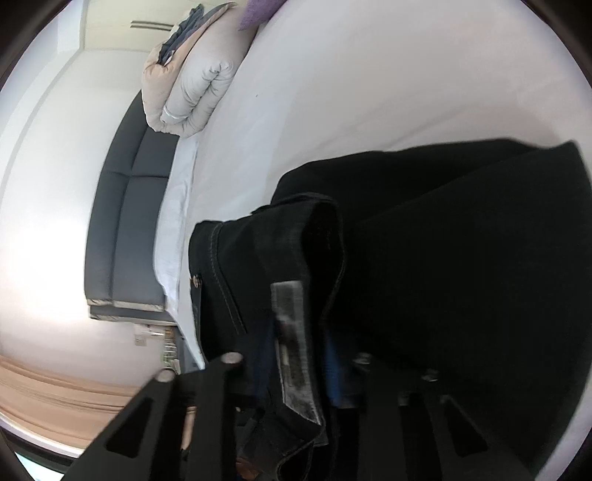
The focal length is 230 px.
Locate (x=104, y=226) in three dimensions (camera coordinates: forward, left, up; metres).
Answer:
(0.993, 1.166, 0.176)

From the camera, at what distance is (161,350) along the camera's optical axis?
116.8 cm

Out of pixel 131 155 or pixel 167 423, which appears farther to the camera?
pixel 131 155

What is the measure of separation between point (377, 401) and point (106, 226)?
1521mm

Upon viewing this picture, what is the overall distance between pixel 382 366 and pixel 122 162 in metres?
1.692

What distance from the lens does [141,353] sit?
1122 millimetres

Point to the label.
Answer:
(296, 348)

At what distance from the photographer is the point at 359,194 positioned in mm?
128

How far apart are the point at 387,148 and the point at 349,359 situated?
12.6cm

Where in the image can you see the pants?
(463, 259)

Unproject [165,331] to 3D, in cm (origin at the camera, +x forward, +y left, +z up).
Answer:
(118.2, 81.5, -47.4)

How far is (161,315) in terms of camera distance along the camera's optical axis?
3.528ft

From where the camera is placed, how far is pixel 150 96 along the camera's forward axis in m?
0.605

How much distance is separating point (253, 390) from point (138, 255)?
1357 mm

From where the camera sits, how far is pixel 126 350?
1075 millimetres

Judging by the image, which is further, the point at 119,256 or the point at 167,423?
the point at 119,256

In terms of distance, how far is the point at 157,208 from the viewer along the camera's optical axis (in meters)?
1.171

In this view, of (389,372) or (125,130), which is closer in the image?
(389,372)

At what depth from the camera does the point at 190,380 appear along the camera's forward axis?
68 millimetres
